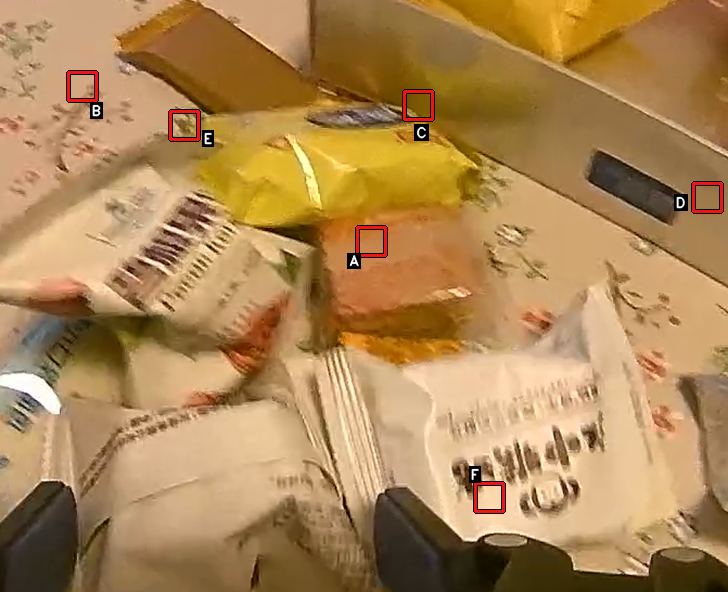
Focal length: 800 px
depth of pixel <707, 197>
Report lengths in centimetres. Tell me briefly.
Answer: The camera is 23.1 centimetres from pixel <707, 197>.
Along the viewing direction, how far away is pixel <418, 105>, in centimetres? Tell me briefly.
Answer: Maybe 27.6 centimetres.
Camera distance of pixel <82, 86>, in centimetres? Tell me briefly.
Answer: That's 29.6 centimetres.
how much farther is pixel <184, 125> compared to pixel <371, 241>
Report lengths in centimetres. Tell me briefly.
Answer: 6.1 centimetres, approximately.
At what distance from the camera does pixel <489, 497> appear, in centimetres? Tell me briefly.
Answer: Pixel <489, 497> sits about 17.4 centimetres away.
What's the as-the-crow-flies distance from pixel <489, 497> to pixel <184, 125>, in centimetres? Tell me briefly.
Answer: It comes to 17.8 centimetres.
